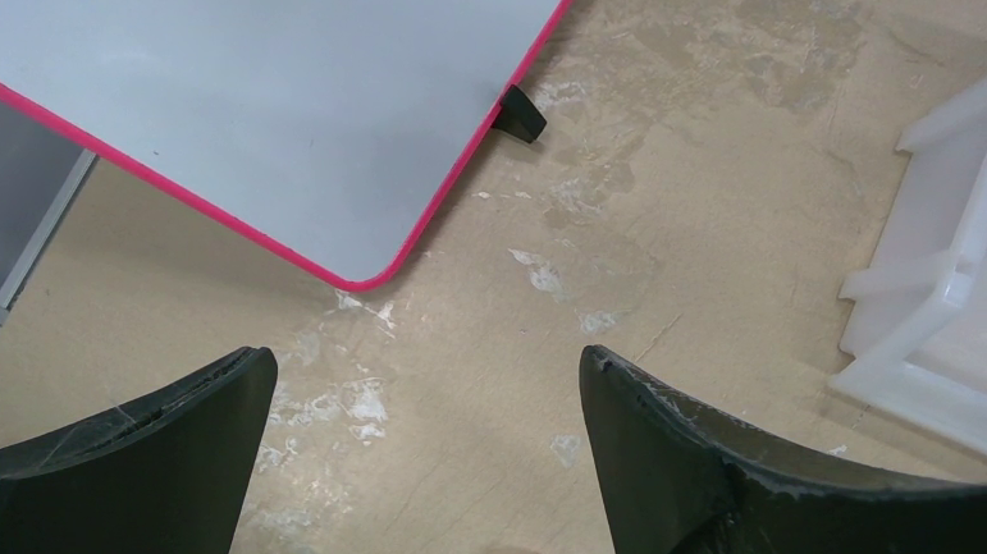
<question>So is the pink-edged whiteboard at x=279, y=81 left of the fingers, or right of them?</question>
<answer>The answer is left.</answer>
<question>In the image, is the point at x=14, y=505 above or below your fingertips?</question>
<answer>In the image, the point at x=14, y=505 is below the fingertips.</answer>
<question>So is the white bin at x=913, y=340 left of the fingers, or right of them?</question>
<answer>The answer is right.</answer>
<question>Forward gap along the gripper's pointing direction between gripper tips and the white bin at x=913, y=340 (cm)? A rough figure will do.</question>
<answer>5 cm or so.</answer>
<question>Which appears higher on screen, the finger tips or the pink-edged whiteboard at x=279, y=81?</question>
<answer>The pink-edged whiteboard at x=279, y=81 is higher in the shot.</answer>
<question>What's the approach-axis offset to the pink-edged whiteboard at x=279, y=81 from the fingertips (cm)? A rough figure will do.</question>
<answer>14 cm ahead.</answer>
